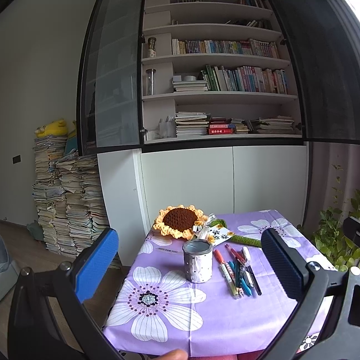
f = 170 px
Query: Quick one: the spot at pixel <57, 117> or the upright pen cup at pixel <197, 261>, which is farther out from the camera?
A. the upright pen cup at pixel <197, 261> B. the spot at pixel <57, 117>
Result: B
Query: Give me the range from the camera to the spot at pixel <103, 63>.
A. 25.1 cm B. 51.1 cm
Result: B
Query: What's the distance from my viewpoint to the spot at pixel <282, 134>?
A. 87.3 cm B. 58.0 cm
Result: A
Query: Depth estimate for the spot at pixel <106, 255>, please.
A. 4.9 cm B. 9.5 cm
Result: B
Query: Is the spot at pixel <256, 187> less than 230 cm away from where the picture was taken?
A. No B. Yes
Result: B
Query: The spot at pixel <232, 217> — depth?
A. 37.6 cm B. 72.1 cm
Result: B
